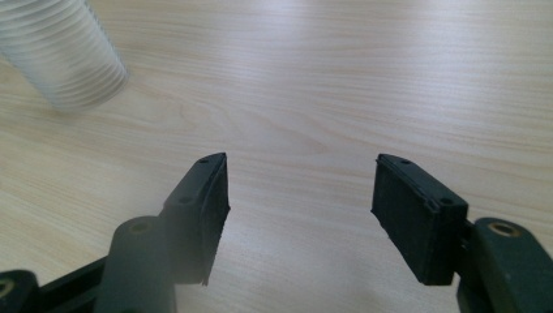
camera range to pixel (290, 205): 16 cm
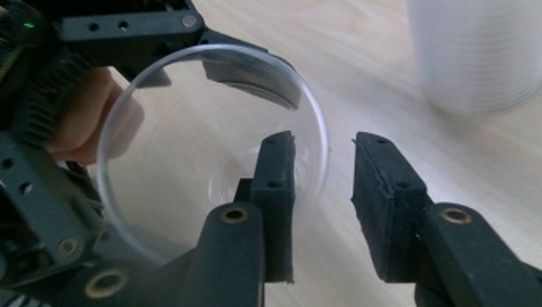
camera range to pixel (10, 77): 12 cm
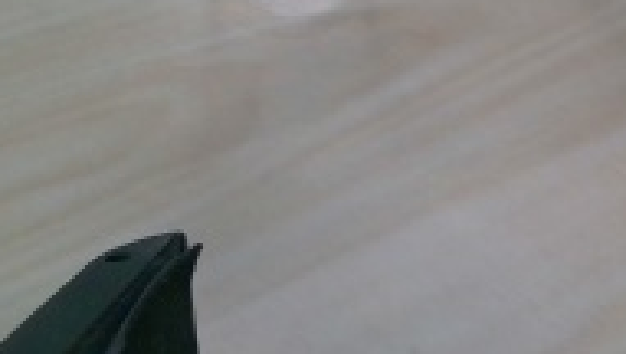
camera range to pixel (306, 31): 21 cm
